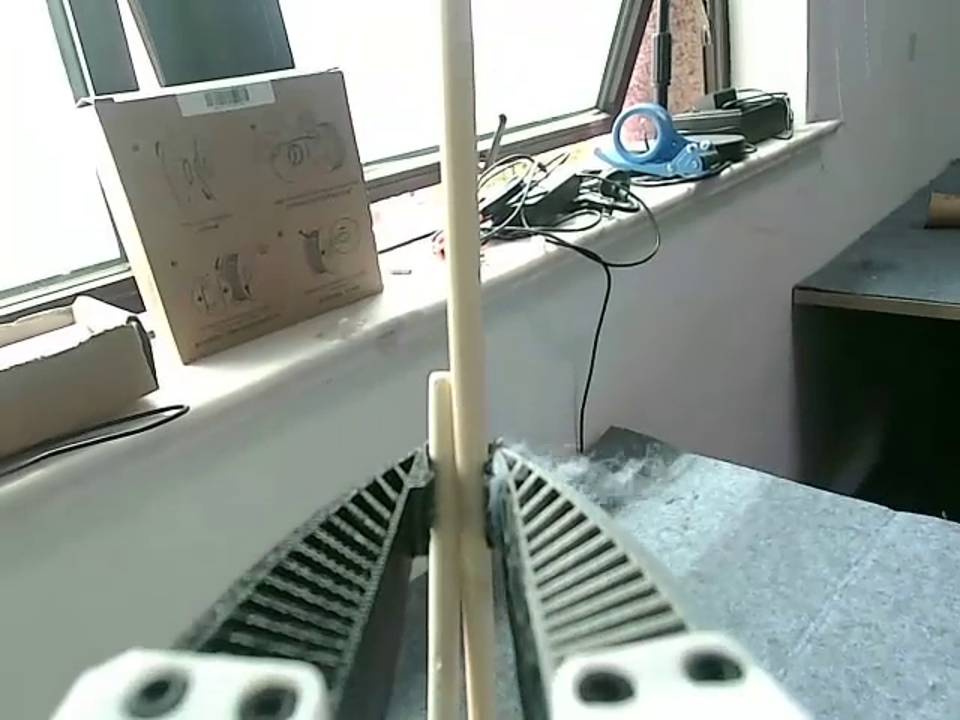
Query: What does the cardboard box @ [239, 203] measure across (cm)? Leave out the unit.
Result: 19
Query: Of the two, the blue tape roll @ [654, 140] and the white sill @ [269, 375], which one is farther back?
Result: blue tape roll
